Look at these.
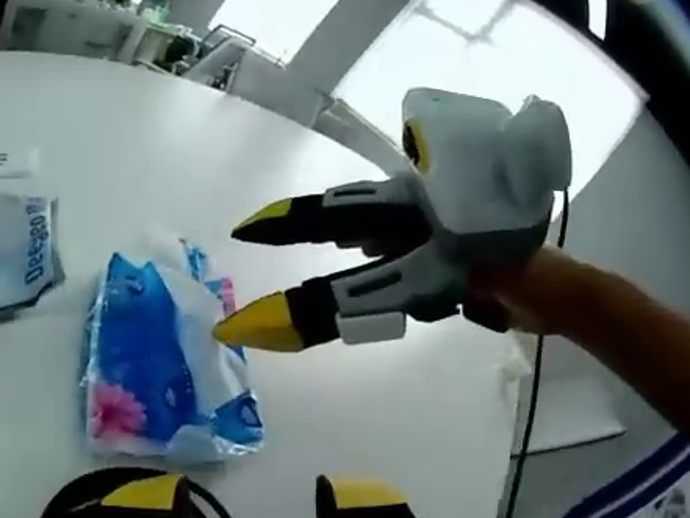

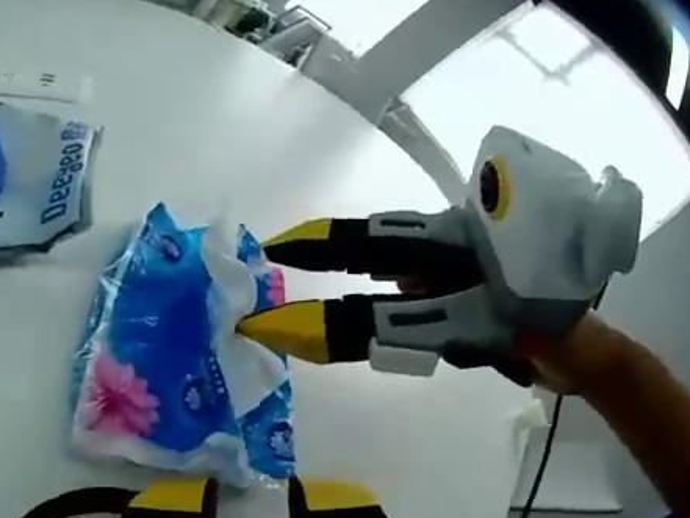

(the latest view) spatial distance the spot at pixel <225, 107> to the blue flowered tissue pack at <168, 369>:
11.5 in
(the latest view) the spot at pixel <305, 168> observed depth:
13.8 in
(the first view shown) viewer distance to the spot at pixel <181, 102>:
20.0 in
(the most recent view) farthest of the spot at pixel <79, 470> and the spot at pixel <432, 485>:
the spot at pixel <432, 485>
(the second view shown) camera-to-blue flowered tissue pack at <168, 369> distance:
4.6 in
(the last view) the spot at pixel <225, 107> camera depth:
12.4 in
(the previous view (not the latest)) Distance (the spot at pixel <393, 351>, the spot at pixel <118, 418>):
11.5 in
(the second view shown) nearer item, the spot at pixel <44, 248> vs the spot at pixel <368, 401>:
the spot at pixel <44, 248>
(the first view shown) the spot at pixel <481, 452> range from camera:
14.1 in
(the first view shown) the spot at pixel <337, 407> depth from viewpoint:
9.7 in
